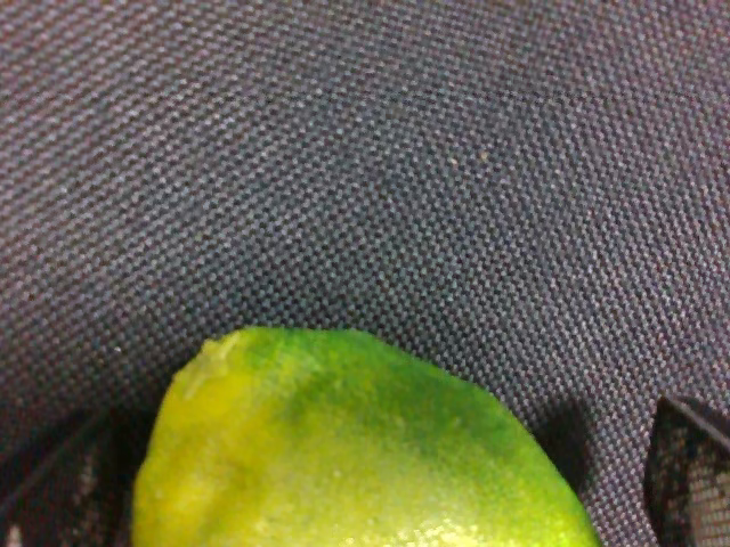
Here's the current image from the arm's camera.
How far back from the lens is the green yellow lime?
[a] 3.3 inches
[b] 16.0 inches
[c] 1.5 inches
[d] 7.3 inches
[a]
